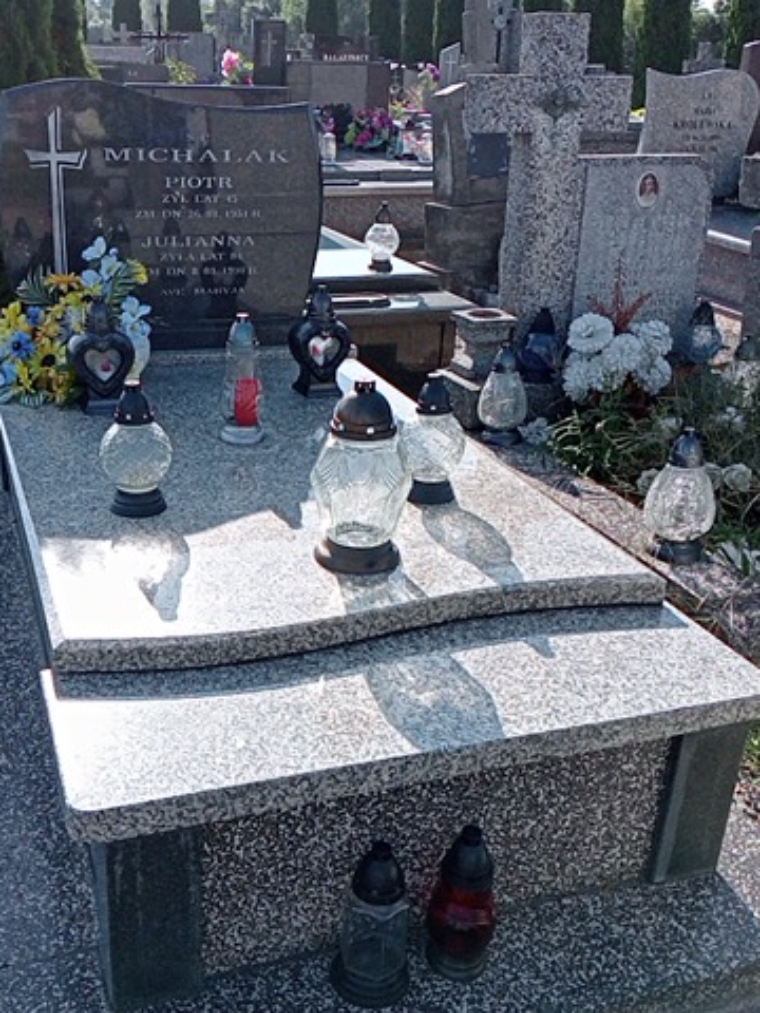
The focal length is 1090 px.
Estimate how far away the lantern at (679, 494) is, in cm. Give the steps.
Opposite edges: (697, 435), (652, 551)
Physical span ≈ 23.7 cm
Apparent span = √((697 - 652)² + (551 - 435)²) = 124 px
Depth = focal length × physical span / apparent span = 1090 × 23.7 / 124 = 208.3 cm
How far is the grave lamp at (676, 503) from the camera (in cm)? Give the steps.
Opposite edges: (700, 442), (656, 556)
Physical span ≈ 23.2 cm
Apparent span = √((700 - 656)² + (556 - 442)²) = 122 px
Depth = focal length × physical span / apparent span = 1090 × 23.2 / 122 = 207.3 cm
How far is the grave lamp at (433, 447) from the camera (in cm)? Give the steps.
Opposite edges: (428, 375), (442, 505)
Physical span ≈ 23.4 cm
Apparent span = √((442 - 428)² + (505 - 375)²) = 131 px
Depth = focal length × physical span / apparent span = 1090 × 23.4 / 131 = 194.7 cm
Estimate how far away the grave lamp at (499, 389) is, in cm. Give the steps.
Opposite edges: (507, 344), (499, 445)
Physical span ≈ 25.6 cm
Apparent span = √((507 - 499)² + (445 - 344)²) = 101 px
Depth = focal length × physical span / apparent span = 1090 × 25.6 / 101 = 276.3 cm
